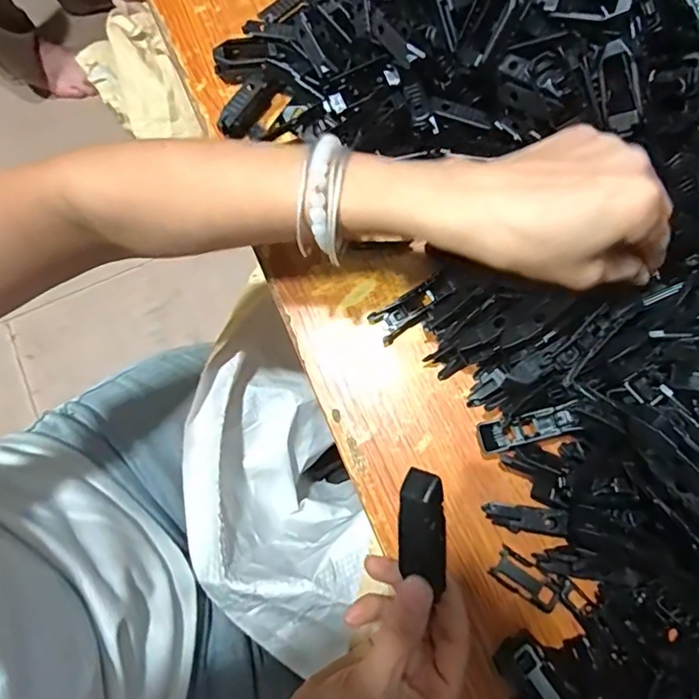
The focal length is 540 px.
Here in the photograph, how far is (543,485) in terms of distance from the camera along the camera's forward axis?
33.1cm

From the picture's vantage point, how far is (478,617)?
1.080 feet

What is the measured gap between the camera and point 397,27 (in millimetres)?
337

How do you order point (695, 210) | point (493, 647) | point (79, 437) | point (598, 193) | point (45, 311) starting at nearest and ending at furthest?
1. point (598, 193)
2. point (695, 210)
3. point (493, 647)
4. point (79, 437)
5. point (45, 311)

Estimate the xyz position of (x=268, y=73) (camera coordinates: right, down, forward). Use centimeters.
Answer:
(-5.7, -20.0, 38.5)

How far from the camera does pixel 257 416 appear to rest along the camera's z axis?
1.591 feet

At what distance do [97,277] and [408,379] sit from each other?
32.07 inches

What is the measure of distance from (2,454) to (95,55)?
827 millimetres

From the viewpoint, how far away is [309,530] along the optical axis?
501mm

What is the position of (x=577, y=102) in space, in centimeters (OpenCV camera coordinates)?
(13.0, -14.0, 28.6)

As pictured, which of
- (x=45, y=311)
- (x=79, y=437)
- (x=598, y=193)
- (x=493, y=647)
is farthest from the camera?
(x=45, y=311)

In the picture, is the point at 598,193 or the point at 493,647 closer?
the point at 598,193

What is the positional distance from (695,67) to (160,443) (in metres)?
0.43

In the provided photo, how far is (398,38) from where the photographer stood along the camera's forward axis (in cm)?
32.9

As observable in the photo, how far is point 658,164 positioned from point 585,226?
0.10 m

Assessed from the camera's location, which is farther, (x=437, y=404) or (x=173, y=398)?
(x=173, y=398)

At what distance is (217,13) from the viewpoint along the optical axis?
0.41 metres

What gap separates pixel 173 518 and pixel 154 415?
87 millimetres

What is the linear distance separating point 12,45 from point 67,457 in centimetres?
85.7

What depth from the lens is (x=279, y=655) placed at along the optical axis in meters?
0.41

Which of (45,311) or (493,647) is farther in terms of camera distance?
(45,311)

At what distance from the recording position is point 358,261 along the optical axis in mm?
368

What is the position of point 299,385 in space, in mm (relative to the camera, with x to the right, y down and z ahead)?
(-42, 31, 509)
